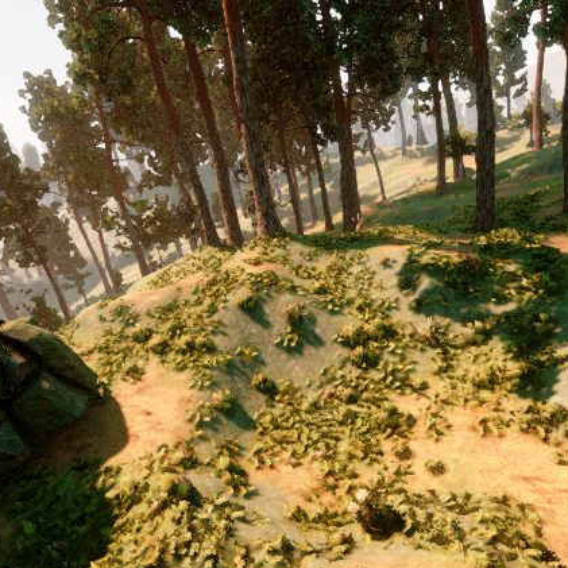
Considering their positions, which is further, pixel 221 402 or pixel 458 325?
pixel 458 325

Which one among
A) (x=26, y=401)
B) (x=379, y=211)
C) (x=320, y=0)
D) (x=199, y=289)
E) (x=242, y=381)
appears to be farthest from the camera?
(x=379, y=211)

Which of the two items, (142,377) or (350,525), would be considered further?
(142,377)

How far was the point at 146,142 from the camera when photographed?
4914cm

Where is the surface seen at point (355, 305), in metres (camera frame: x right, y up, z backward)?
(2.33, -0.75, -14.29)

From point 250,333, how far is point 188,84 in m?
39.4

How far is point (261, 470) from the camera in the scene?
381 inches

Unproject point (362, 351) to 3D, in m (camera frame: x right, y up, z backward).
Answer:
(2.23, -1.97, -12.41)

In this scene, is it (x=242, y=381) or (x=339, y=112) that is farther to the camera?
(x=339, y=112)

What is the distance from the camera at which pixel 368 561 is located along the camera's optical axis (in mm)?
6289

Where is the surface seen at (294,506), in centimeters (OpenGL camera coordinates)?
(19, -417, -789)

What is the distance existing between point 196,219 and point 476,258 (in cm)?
5756

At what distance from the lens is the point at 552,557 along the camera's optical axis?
6.09 m

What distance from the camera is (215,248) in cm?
2997

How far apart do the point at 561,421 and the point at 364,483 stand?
163 inches

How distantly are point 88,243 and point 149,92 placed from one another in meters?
29.5

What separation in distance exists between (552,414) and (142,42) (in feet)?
214

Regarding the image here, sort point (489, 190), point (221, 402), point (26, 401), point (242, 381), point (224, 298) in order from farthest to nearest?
point (489, 190)
point (224, 298)
point (242, 381)
point (221, 402)
point (26, 401)

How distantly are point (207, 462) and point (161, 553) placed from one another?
109 inches

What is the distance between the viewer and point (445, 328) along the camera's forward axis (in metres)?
13.0

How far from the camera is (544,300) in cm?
1234

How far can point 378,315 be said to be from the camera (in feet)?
45.4

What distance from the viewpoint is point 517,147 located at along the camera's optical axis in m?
73.2
